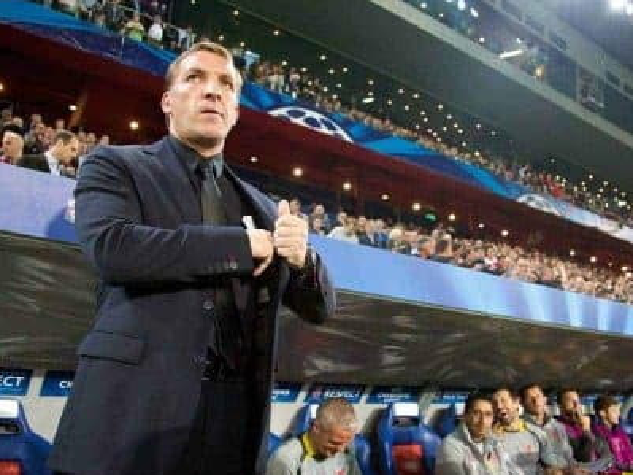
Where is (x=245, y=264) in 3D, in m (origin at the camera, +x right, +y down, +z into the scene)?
(-0.13, 0.05, 1.11)

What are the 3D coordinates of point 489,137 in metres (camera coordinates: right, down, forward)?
(6.06, -3.49, 19.97)

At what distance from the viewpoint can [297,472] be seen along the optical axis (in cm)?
329

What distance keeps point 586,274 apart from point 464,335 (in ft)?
39.4

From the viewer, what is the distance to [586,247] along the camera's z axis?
69.1 ft

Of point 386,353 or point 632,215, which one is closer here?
point 386,353

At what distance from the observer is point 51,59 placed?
1058cm

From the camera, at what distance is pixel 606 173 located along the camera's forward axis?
948 inches

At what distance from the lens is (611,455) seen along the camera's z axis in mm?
4887

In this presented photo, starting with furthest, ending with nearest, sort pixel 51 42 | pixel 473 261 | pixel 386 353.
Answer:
pixel 51 42 → pixel 473 261 → pixel 386 353

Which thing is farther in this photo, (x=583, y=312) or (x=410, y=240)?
(x=410, y=240)

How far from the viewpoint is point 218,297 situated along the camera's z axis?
121 cm

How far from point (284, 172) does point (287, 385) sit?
34.4 ft

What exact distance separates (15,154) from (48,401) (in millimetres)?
1864

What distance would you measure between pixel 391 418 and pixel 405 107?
47.9ft

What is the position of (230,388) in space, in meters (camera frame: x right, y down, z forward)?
(-0.17, 0.30, 1.18)

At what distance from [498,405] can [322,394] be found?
4.59ft

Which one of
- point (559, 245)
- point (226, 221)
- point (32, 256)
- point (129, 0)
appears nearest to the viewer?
point (226, 221)

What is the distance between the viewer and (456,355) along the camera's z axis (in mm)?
4539

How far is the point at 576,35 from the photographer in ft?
72.7

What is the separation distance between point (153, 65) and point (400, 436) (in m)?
8.50

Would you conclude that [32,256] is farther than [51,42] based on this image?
No

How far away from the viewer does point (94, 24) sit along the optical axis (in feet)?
33.5
